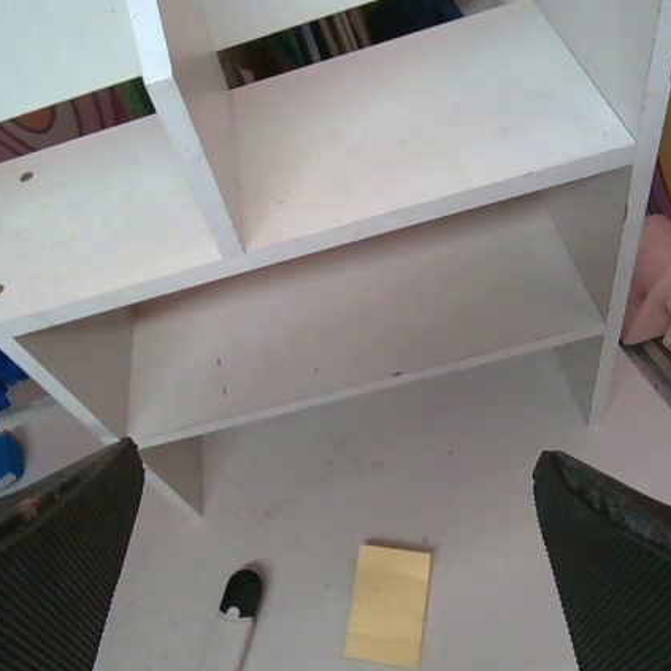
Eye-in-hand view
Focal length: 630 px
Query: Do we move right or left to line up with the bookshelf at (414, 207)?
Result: Right
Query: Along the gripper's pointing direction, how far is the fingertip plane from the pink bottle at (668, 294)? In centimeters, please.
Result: 26.9 centimeters
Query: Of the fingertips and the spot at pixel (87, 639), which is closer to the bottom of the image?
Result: The spot at pixel (87, 639)
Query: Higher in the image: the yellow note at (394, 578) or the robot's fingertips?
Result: The robot's fingertips
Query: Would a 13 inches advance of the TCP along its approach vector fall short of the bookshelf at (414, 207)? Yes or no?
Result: No
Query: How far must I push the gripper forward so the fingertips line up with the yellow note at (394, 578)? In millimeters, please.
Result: 96 millimeters
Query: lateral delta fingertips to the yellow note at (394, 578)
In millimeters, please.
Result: Right by 36 millimeters
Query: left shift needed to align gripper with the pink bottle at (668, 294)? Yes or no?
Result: No
